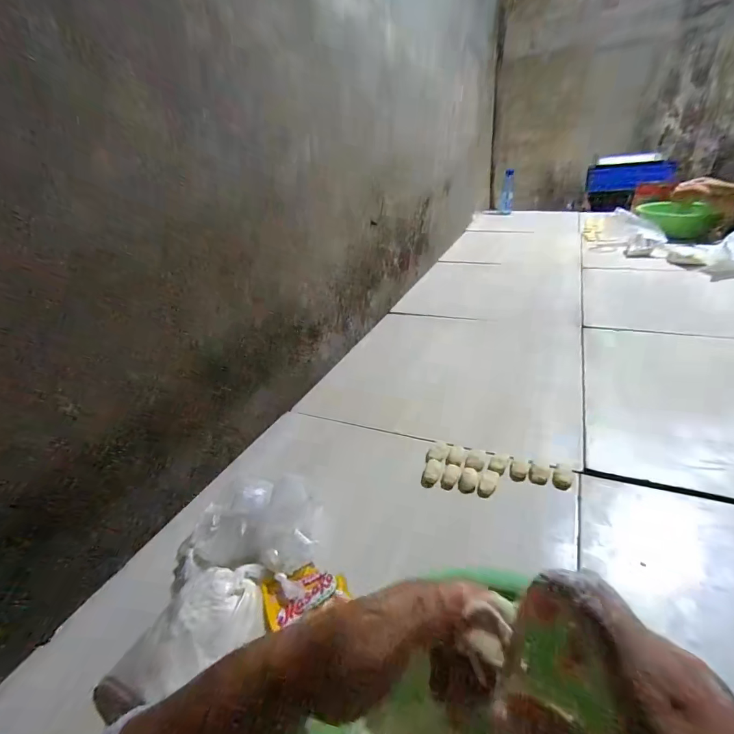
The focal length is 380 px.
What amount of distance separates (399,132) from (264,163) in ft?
3.543

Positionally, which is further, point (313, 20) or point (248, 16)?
point (313, 20)

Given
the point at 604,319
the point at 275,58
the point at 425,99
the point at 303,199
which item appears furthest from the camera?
the point at 425,99

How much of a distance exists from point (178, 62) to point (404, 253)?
144.8cm

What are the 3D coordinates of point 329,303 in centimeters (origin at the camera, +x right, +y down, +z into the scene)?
(-15.1, -25.1, 152.5)

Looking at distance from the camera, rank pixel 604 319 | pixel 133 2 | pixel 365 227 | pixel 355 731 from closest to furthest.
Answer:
pixel 355 731
pixel 133 2
pixel 604 319
pixel 365 227

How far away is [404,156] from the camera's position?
2.081m

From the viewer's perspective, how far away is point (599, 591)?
0.617 ft

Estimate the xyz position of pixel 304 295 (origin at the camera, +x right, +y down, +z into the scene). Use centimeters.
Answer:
(-22.9, -26.5, 141.7)

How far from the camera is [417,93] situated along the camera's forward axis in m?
1.967

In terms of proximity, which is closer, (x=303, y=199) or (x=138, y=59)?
(x=138, y=59)

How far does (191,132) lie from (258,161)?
27.8 cm

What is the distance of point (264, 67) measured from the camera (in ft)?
3.521

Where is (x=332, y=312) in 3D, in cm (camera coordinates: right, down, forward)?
(-13.7, -21.7, 154.0)

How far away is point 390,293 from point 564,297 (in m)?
1.049

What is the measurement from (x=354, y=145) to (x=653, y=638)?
172.8 cm

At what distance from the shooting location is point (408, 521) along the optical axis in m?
0.502

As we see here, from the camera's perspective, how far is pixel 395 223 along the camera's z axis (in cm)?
187.5

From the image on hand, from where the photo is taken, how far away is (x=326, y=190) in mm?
1468

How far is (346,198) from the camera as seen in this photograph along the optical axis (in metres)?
1.567

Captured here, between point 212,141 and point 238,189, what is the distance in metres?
0.141

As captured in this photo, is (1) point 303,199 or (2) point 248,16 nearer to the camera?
(2) point 248,16

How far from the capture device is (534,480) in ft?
1.711
